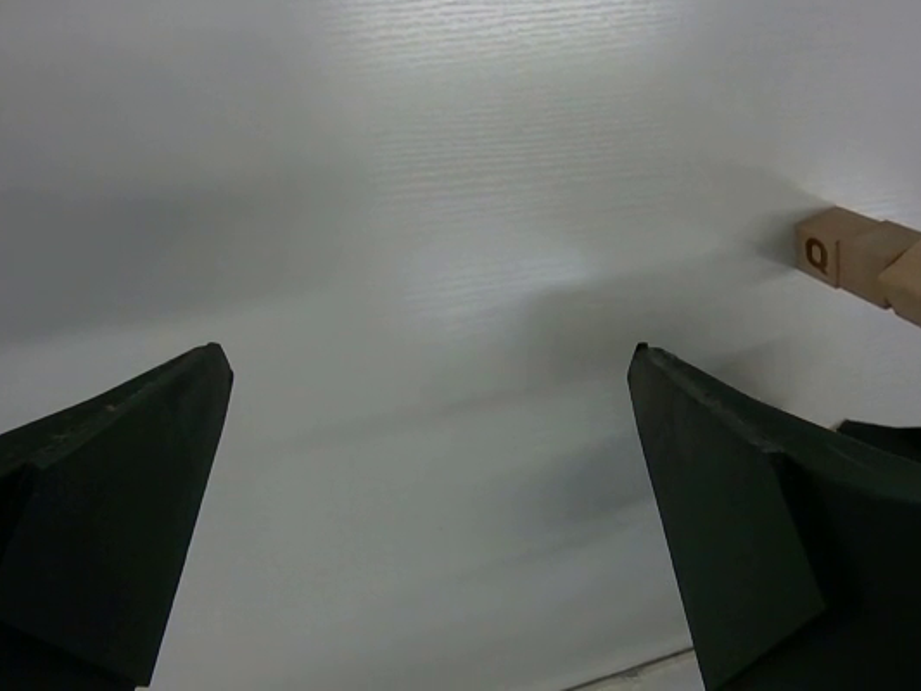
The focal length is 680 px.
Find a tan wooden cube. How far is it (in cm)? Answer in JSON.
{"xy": [873, 249], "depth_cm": 32.6}
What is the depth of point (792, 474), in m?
0.081
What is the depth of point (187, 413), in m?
0.130
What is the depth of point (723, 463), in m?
0.100
